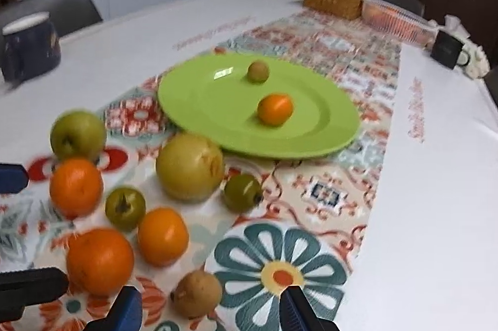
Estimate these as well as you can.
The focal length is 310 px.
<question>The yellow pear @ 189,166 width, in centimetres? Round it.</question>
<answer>About 5cm.</answer>
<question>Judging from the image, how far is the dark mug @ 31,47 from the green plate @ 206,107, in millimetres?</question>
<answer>Estimated: 278mm.</answer>
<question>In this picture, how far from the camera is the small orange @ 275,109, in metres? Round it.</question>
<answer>I'd say 0.27m.</answer>
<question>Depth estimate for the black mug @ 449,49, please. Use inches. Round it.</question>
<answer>I'd say 22in.</answer>
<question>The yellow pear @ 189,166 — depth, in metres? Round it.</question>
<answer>It's roughly 0.20m from the lens.</answer>
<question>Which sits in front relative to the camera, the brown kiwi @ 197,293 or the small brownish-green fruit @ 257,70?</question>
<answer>the brown kiwi</answer>
